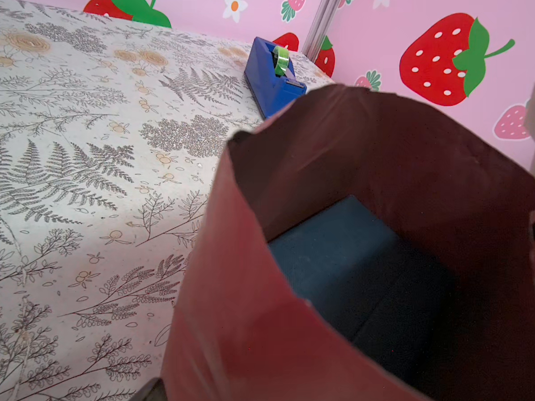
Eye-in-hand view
Q1. Would the blue tape dispenser at pixel <277, 90> remain out ahead of the end effector after it moves 19cm forward?
Options: No | Yes
A1. Yes

Q2. Figure out whether the blue tape dispenser at pixel <277, 90> lies left or right of the hand.
Options: right | left
A2. left

